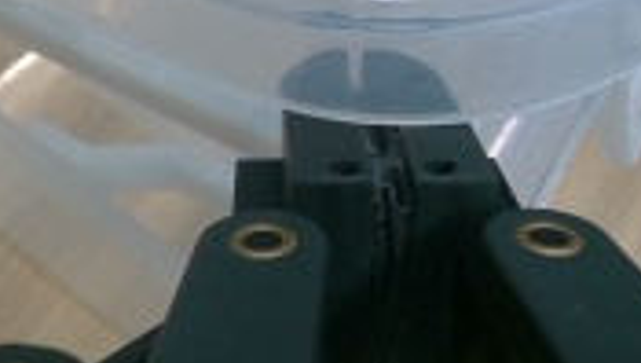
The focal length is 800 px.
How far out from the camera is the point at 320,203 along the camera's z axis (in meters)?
0.088

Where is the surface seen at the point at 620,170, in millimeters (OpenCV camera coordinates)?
(118, -5, 316)

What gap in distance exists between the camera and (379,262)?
0.090 meters

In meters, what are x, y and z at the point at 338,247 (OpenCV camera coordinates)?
(0.002, 0.007, 0.088)

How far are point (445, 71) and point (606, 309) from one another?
43mm

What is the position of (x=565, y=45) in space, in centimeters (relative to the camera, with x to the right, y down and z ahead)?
(3.3, -1.8, 10.7)

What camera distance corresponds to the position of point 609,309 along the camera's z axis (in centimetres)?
6.8

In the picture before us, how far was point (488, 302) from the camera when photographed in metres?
0.076

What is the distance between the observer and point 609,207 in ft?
1.013

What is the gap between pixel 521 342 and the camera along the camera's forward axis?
7.0cm

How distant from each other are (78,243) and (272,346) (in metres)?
0.171

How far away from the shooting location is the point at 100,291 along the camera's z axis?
233 mm

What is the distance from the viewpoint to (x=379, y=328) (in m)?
0.092

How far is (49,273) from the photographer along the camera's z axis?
23.9 centimetres
